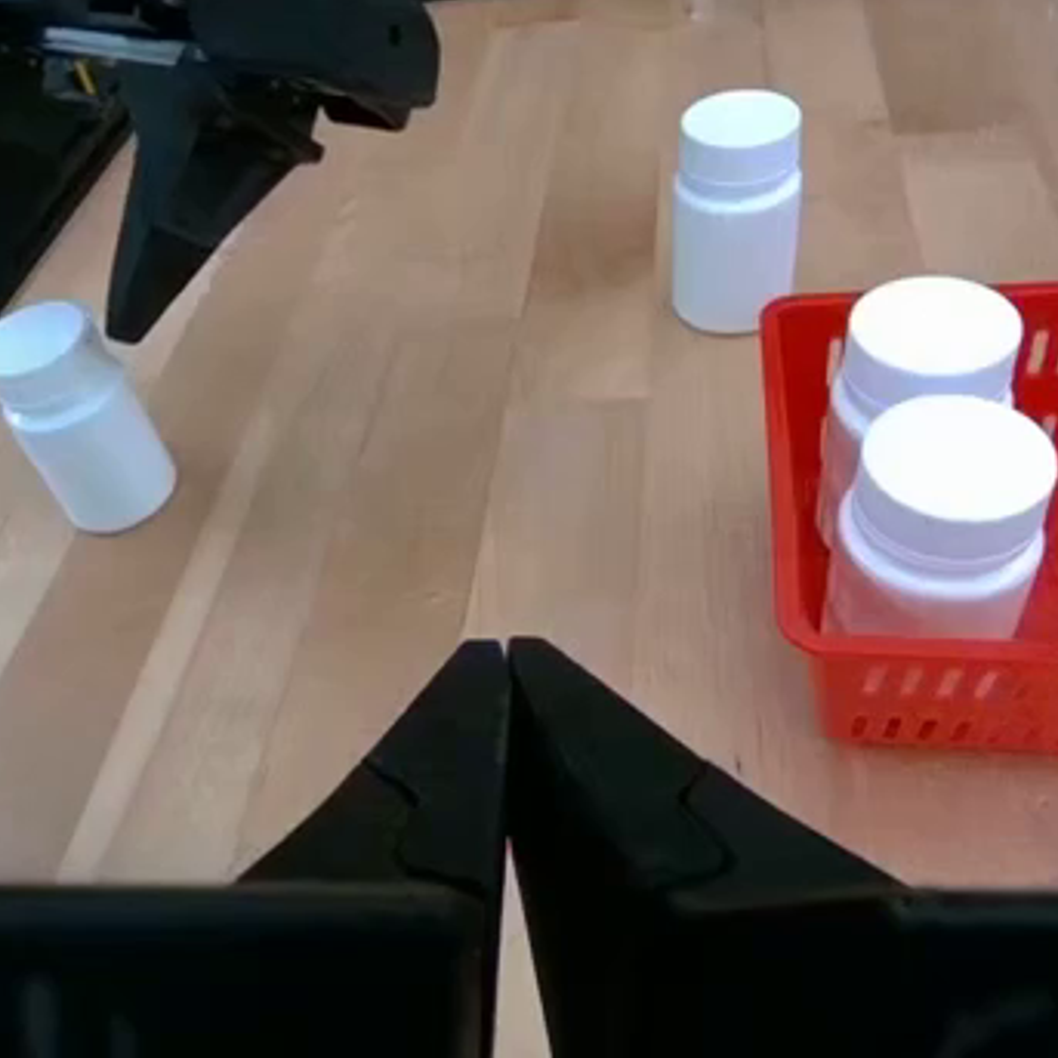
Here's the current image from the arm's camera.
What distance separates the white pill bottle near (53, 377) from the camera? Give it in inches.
11.5 in
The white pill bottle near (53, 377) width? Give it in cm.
3.8 cm
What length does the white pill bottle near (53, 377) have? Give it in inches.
2.9 in
